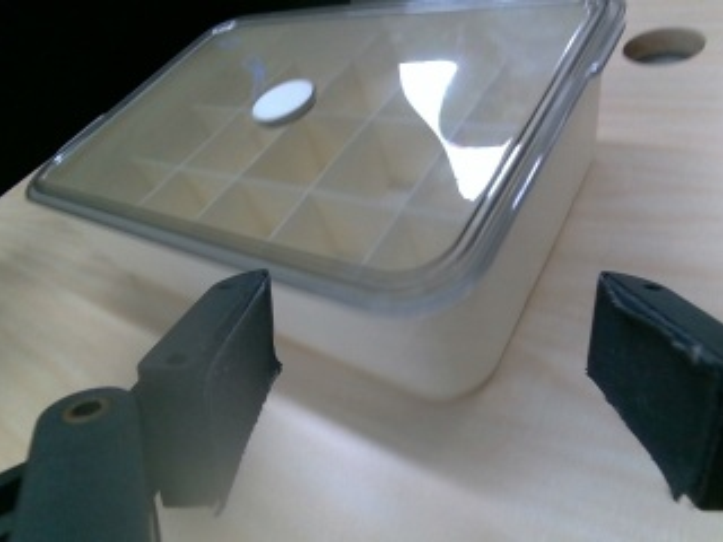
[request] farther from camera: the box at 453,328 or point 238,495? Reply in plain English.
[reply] I'd go with point 238,495.
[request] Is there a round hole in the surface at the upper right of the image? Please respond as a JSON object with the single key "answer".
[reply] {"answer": "yes"}
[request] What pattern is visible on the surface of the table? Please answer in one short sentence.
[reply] The table surface displays a light wood-grain pattern.
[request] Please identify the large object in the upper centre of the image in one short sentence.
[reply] It is a pale plastic storage box with a transparent lid and internal compartments.
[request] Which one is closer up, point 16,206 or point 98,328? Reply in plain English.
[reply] The nearer one is point 98,328.
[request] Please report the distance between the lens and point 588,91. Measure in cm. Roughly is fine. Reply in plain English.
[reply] Roughly 23 cm.
